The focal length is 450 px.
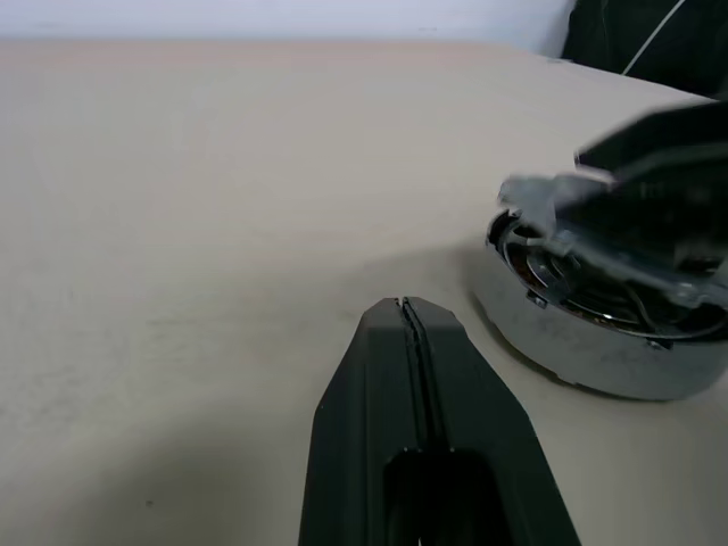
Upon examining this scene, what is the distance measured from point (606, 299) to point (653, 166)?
4.1 centimetres

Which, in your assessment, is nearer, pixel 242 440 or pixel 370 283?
pixel 242 440

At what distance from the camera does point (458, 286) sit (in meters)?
0.19

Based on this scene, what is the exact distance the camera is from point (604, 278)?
139mm

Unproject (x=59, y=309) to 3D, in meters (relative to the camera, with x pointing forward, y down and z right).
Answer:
(0.151, 0.012, -0.106)

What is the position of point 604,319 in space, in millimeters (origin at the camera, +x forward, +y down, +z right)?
(133, 13, 72)

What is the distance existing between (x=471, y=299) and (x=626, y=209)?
6.9cm

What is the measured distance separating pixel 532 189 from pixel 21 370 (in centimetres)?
17.7

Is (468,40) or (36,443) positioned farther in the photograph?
(468,40)

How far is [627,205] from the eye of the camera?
0.418 ft

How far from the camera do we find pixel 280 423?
0.406 feet

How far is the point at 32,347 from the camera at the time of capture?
13.6 cm

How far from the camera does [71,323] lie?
14.6 centimetres

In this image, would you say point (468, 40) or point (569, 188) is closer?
point (569, 188)

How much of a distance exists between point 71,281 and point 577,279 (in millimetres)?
180

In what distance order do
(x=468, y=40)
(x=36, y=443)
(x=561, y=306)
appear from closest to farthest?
(x=36, y=443), (x=561, y=306), (x=468, y=40)

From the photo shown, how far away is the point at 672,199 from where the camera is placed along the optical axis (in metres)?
0.12

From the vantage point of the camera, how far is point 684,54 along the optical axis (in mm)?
798

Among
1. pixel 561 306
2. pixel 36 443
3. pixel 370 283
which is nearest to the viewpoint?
pixel 36 443

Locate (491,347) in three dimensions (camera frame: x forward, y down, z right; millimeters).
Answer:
(160, 26, 45)

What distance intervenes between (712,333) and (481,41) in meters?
0.83

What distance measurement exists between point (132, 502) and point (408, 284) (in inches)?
4.72

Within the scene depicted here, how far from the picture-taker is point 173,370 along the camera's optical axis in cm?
13.5
